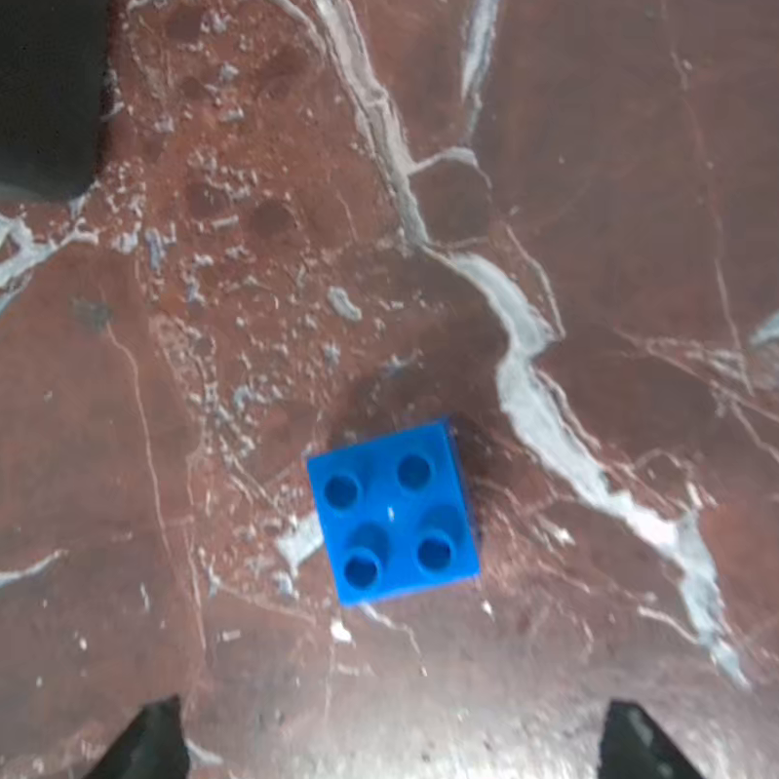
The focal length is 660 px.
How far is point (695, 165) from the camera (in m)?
0.150
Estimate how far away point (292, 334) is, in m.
0.166
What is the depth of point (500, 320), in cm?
15.8
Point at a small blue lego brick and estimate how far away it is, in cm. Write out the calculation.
Location: (386, 486)
Edges: (323, 532), (464, 497)
Size in pixels = √((464 − 323)² + (532 − 497)²) = 145 px
Physical size ≈ 3.2 cm
Distance = focal length × physical size / size in pixels = 660 × 3.2 / 145 = 14.6 cm
